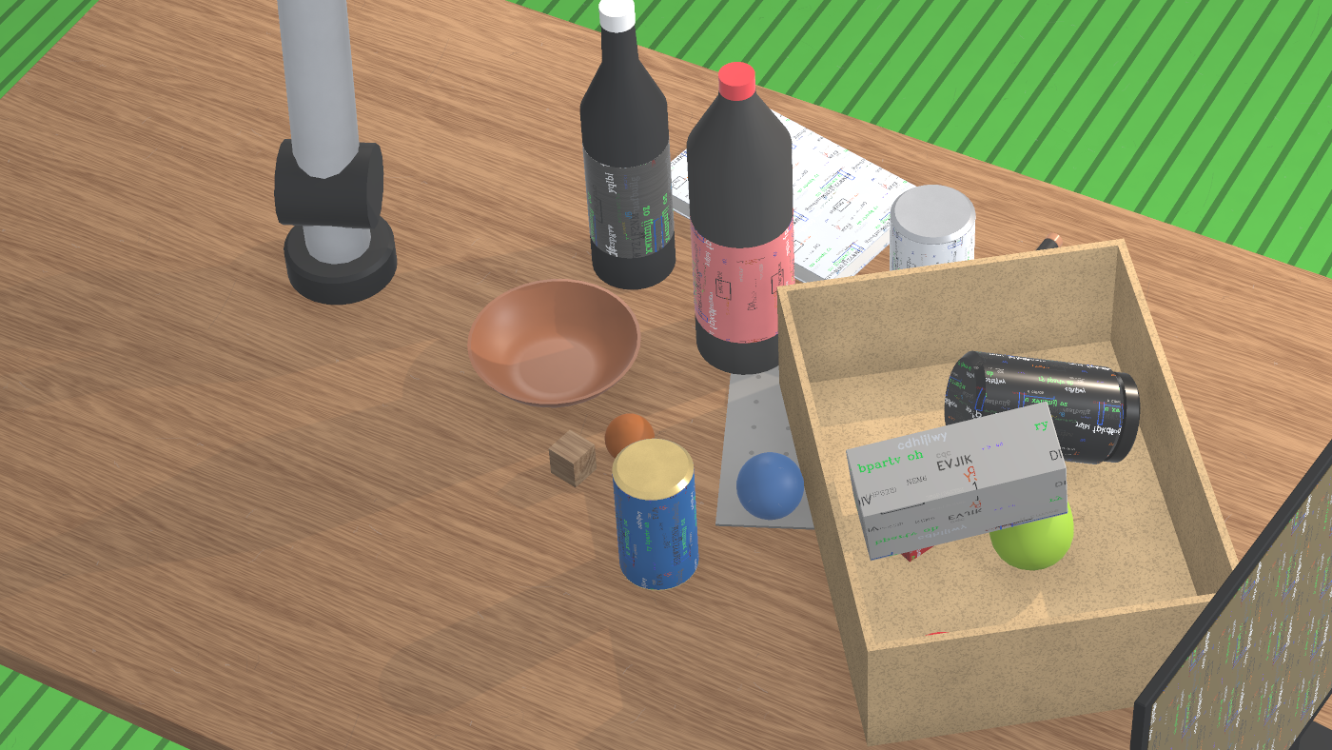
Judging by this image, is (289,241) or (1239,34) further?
(1239,34)

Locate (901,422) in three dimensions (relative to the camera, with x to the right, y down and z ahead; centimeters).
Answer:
(20.2, 4.0, 289.2)

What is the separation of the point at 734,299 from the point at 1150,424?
1.204ft

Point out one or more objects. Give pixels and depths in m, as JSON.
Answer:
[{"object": "bottle", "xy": [627, 161], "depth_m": 2.908}, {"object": "ball", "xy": [770, 485], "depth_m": 2.785}]

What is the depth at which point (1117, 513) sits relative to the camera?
9.221 feet

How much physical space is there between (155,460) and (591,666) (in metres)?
0.449

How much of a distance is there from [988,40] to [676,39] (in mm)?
425

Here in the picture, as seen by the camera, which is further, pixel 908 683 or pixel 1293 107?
pixel 1293 107

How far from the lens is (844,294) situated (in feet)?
9.366

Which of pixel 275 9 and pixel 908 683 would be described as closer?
pixel 908 683

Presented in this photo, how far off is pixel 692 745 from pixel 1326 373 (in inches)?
26.48

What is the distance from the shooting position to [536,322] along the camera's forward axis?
117.51 inches

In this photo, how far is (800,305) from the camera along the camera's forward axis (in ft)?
9.370

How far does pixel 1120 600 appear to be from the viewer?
9.012 ft

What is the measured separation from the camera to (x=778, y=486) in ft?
9.140

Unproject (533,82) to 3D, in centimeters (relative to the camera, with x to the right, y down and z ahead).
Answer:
(-12.7, -28.0, 322.0)

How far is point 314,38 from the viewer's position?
285.8cm

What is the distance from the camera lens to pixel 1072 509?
281.6cm
